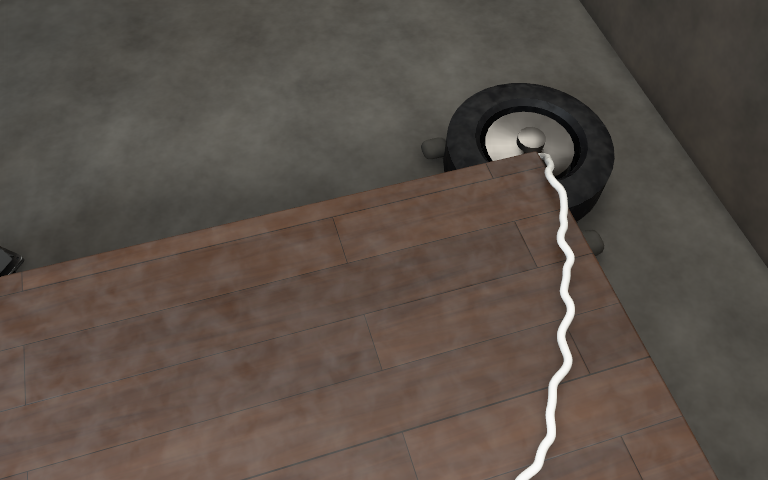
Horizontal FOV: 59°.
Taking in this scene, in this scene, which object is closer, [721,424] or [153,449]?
[153,449]

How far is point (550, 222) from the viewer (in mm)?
1440

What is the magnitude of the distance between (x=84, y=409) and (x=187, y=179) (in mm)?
1369

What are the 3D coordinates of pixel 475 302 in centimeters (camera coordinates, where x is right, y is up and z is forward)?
(18.1, -12.4, 133.2)

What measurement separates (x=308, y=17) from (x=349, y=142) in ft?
2.42

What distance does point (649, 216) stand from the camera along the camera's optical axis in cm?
241.0

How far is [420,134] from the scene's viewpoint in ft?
8.51

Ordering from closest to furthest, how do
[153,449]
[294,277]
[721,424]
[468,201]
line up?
[153,449] → [294,277] → [468,201] → [721,424]

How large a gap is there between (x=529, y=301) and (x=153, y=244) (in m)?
0.77

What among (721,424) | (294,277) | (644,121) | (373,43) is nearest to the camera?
(294,277)

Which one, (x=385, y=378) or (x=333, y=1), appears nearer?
(x=385, y=378)

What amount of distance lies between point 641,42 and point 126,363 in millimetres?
2311

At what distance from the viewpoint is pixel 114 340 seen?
50.05 inches

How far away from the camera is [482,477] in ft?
3.78

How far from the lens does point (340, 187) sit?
2448 millimetres

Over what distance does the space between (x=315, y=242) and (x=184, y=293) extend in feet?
0.92

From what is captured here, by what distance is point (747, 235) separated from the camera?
2362 millimetres

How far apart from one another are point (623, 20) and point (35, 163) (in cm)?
236.4

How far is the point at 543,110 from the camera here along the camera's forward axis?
250.9 cm

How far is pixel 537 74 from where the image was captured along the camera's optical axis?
9.131 ft

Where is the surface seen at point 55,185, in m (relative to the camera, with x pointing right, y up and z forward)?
(-1.183, 0.196, 2.423)

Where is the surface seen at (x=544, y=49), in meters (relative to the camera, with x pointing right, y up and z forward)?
(0.683, 0.811, 2.865)

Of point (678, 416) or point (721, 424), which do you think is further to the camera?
point (721, 424)
